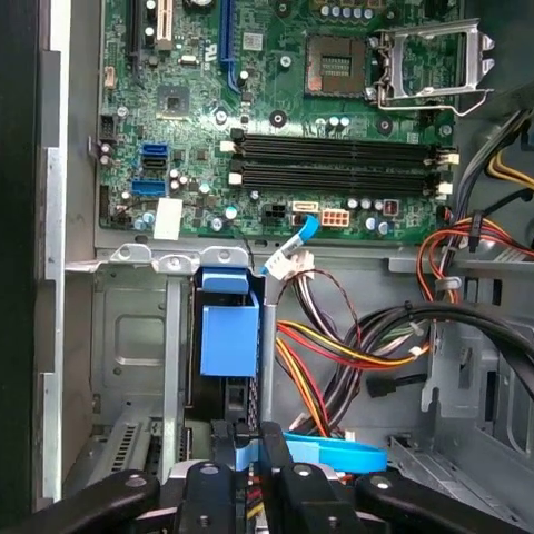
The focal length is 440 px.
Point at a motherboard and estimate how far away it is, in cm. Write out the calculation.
Location: (238, 110)
Opposite edges: (99, 111), (453, 122)
Apparent size = √((453 - 99)² + (122 - 111)²) = 354 px
Physical size ≈ 24.5 cm
Depth = focal length × physical size / apparent size = 440 × 24.5 / 354 = 30.5 cm
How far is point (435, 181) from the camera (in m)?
0.29
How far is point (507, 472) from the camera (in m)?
0.25
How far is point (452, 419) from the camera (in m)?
0.30
